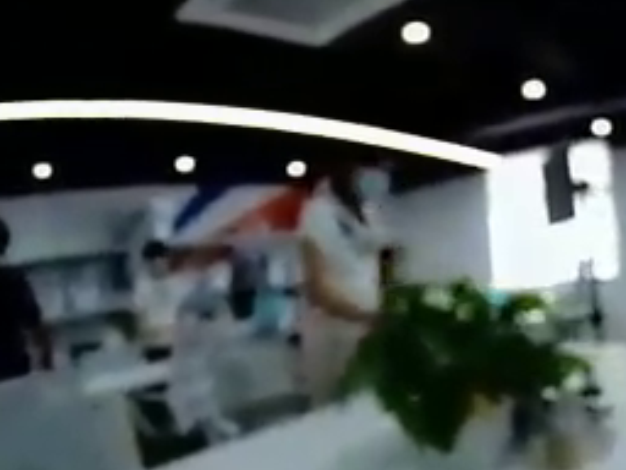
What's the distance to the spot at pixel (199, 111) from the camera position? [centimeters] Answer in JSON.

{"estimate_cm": 390.6}

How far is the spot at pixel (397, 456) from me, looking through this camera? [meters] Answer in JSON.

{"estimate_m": 0.882}

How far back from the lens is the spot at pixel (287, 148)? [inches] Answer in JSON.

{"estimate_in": 253.3}

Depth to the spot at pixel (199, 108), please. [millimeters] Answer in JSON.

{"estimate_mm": 3896}

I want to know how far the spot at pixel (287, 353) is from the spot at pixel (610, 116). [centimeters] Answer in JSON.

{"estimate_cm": 399.9}

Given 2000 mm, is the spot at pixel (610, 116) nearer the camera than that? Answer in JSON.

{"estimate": false}

